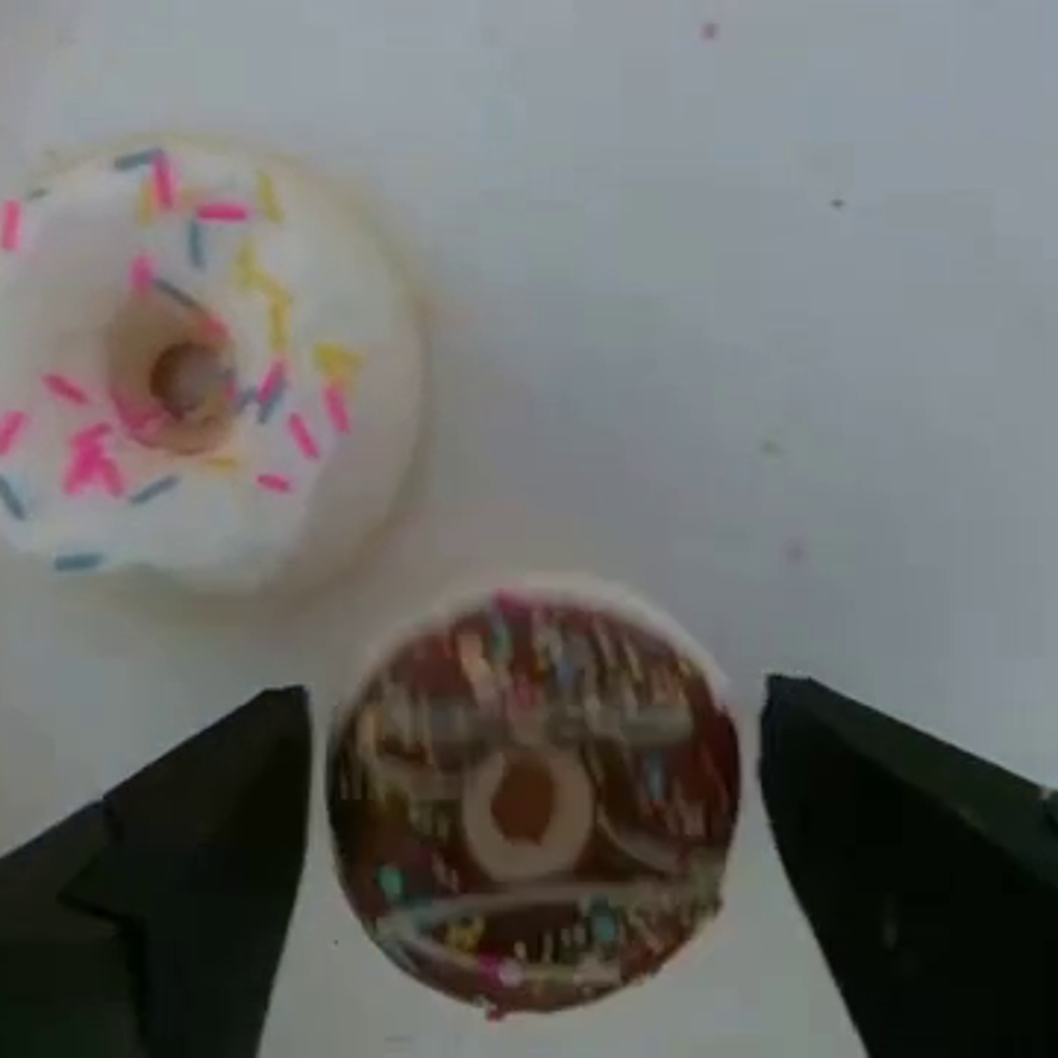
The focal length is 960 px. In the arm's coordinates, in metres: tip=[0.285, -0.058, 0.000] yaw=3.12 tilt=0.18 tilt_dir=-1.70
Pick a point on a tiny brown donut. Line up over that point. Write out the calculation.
Tiny brown donut: at (527, 800)
Spot straight below the gripper: (527, 704)
Offset right in the picture ≈ -0.002 m
Offset up in the picture ≈ -0.003 m
Picture right, in the arm's axes = (cos(yaw), sin(yaw)) = (cos(3.12), sin(3.12)) = (-1.000, 0.022)
Picture up, in the arm's axes = (-sin(yaw), cos(yaw)) = (-0.022, -1.000)
Move = offset right * picture right + offset up * picture up = -0.002 * (-1.000, 0.022) + (-0.003) * (-0.022, -1.000) = (0.002, 0.003) m
Goal = tip + move = (0.285, -0.058) + (0.002, 0.003) = (0.287, -0.055) m
Distance to move = sqrt(0.002^2 + 0.003^2) = 0.004 m
Already lined up (within 0.02 m)? 0.004 < 0.02, so yes
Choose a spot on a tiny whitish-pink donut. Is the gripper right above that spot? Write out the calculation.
Tiny whitish-pink donut: at (174, 365)
Spot straight below the gripper: (527, 704)
Offset right in the picture ≈ -0.036 m
Offset up in the picture ≈ 0.038 m
Picture right, in the arm's axes = (cos(yaw), sin(yaw)) = (cos(3.12), sin(3.12)) = (-1.000, 0.022)
Picture up, in the arm's axes = (-sin(yaw), cos(yaw)) = (-0.022, -1.000)
Move = offset right * picture right + offset up * picture up = -0.036 * (-1.000, 0.022) + 0.038 * (-0.022, -1.000) = (0.035, -0.039) m
Goal = tip + move = (0.285, -0.058) + (0.035, -0.039) = (0.320, -0.097) m
Distance to move = sqrt(0.035^2 + (-0.039)^2) = 0.052 m
Lined up (within 0.02 m)? 0.052 >= 0.02, so no
